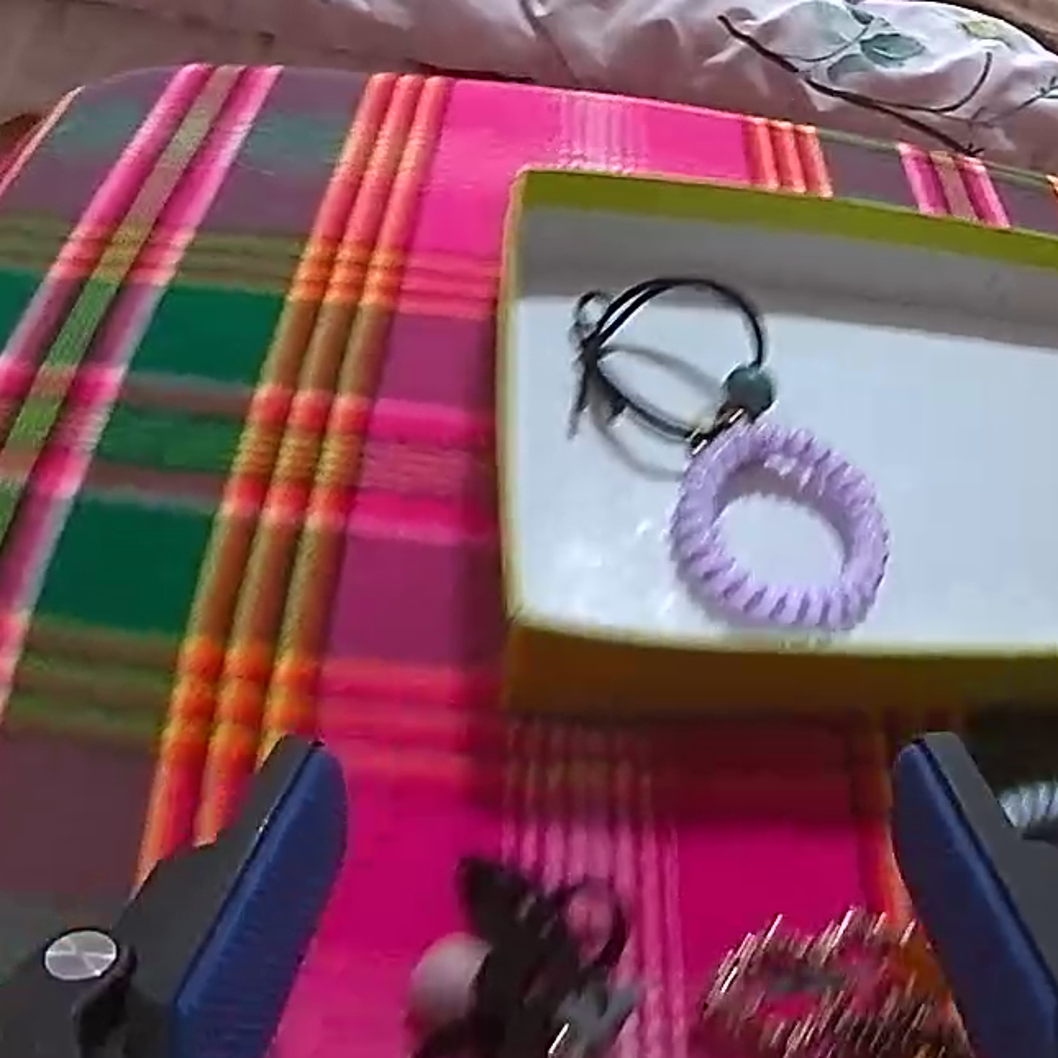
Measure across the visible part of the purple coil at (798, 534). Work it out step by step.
Actual size: about 5.2 cm
Opposite edges: (678, 494), (886, 564)
Size in pixels = sqrt((886 - 678)^2 + (564 - 494)^2) = 219 px
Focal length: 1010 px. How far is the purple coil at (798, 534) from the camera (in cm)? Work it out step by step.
Distance = focal length * actual size / size in pixels = 1010 * 5.2 / 219 = 24.0 cm
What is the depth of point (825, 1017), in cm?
16.0
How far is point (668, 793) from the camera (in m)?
0.194
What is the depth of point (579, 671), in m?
0.186
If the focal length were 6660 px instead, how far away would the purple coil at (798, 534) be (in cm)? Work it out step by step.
Distance = focal length * actual size / size in pixels = 6660 * 5.2 / 219 = 158.1 cm
